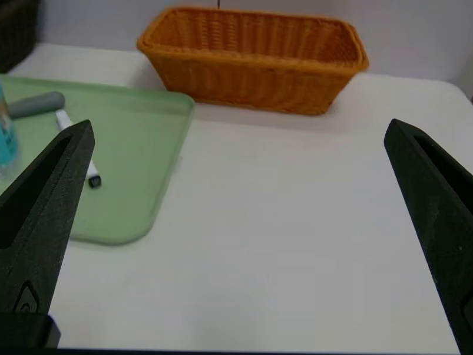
Q1. The orange basket located at (x=250, y=59) — how long is it? In mm, please. Digits only.
A1. 266

Q2. Distance of the dark basket located at (x=4, y=23) from the lens? In mm, please. Digits only.
A2. 554

